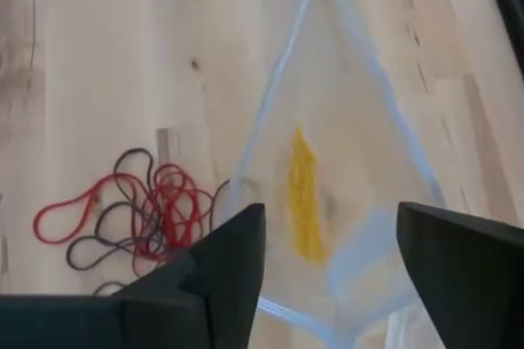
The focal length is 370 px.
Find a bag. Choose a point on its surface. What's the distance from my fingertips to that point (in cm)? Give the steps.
Where the fingertips would meet: at (332, 216), depth ≈ 10.9 cm
Bag: at (331, 167), depth ≈ 32.5 cm
Forward = object depth − fingertip depth = 32.5 − 10.9 = 21.6 cm
Right of the fingertips ≈ 2.1 cm
Down from the fingertips ≈ -0.6 cm
Straight-line distance = √(forward² + right² + down²) = √(21.6² + 2.1² + (-0.6)²) = 21.7 cm
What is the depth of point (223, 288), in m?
0.070
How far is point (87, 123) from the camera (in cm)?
31.2
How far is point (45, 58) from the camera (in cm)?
32.3
